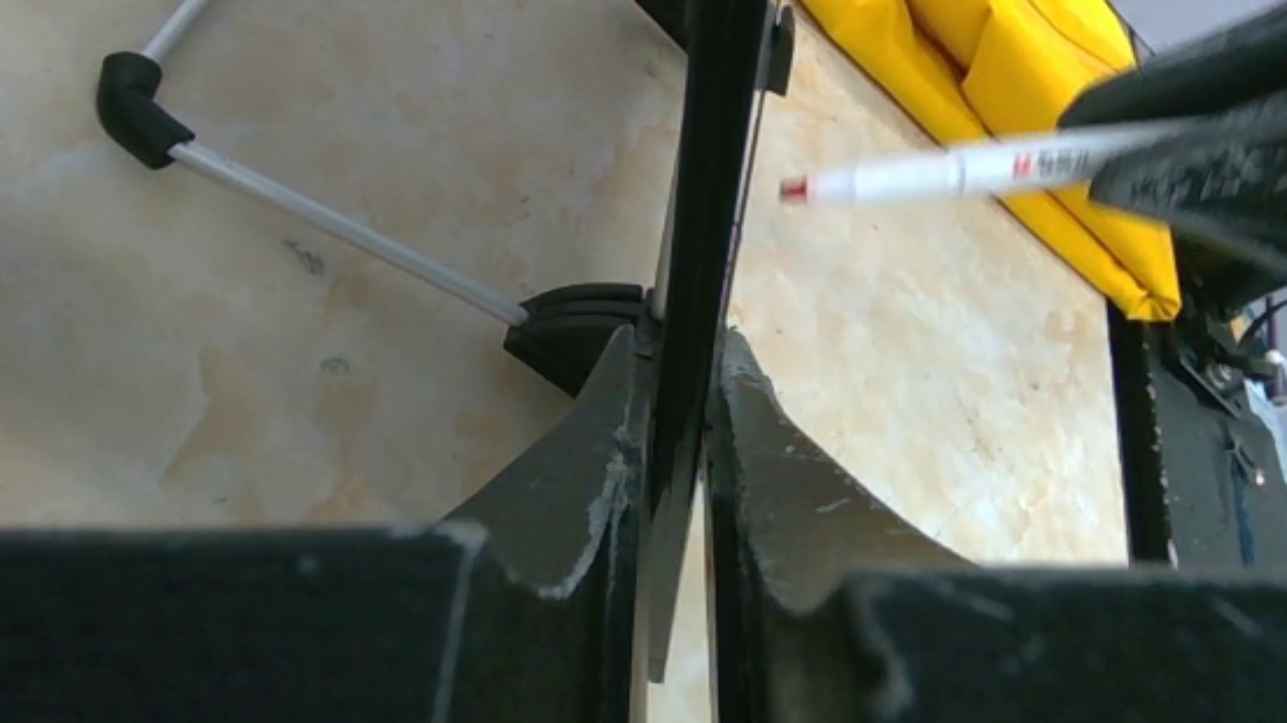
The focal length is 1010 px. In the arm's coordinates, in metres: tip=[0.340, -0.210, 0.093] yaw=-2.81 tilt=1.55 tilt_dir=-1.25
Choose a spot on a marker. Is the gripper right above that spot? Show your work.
Marker: pixel (1022, 164)
Where the gripper would land: (431, 538)
Gap right in the picture ~ 0.058 m
Gap up in the picture ~ 0.048 m
Picture right, in the arm's axes = (cos(yaw), sin(yaw)) = (cos(-2.81), sin(-2.81)) = (-0.946, -0.326)
Picture up, in the arm's axes = (-sin(yaw), cos(yaw)) = (0.326, -0.946)
Move = gap right * picture right + gap up * picture up = 0.058 * (-0.946, -0.326) + 0.048 * (0.326, -0.946) = (-0.039, -0.064) m
Goal = tip + move = (0.340, -0.210) + (-0.039, -0.064) = (0.301, -0.274) m
Length of the move = sqrt((-0.039)**2 + (-0.064)**2) = 0.075 m
Lined up (within 0.02 m)? 0.075 >= 0.02, so no
